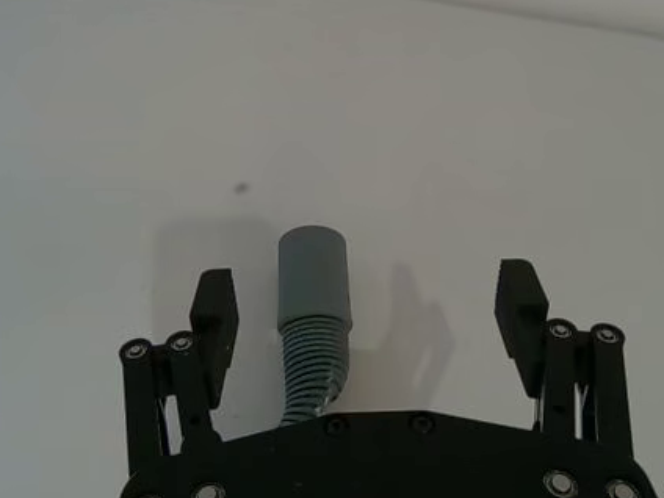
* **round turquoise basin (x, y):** Not in the image.
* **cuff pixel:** 312,276
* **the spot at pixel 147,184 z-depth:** 27.7 centimeters.
